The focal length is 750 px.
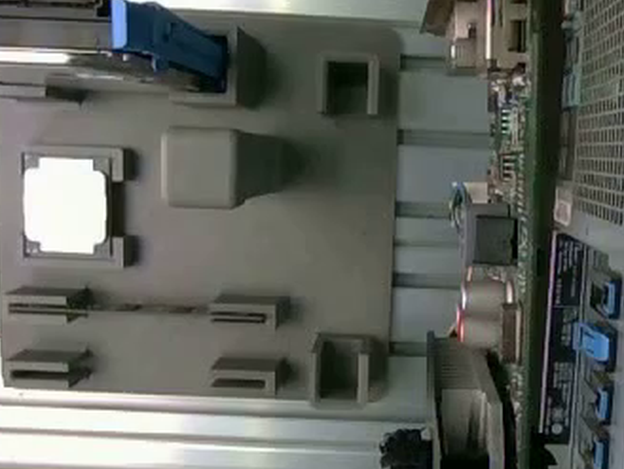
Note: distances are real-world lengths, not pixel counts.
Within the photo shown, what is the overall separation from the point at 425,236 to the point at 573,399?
122mm

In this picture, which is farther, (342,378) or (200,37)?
(342,378)

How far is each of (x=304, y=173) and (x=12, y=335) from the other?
0.188 m

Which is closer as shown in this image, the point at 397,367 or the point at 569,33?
the point at 569,33

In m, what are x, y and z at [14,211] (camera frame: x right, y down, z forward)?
(-0.160, -0.012, 0.435)

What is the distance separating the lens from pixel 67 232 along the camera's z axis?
419mm

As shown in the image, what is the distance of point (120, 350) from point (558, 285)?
0.247m

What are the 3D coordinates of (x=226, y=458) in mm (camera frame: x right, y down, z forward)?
(-49, 131, 446)

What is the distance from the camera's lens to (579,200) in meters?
0.332

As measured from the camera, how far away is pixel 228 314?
1.331 ft

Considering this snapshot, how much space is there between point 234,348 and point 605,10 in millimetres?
263

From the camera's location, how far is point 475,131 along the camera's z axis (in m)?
0.404

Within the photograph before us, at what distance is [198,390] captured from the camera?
0.435 metres

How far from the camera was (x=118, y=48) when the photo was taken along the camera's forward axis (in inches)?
10.27

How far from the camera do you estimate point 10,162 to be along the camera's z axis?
0.434 meters

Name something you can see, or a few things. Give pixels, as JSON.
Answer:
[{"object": "gpu", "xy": [488, 257]}]

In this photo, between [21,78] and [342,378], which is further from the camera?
[342,378]

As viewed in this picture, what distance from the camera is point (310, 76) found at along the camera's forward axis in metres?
0.409
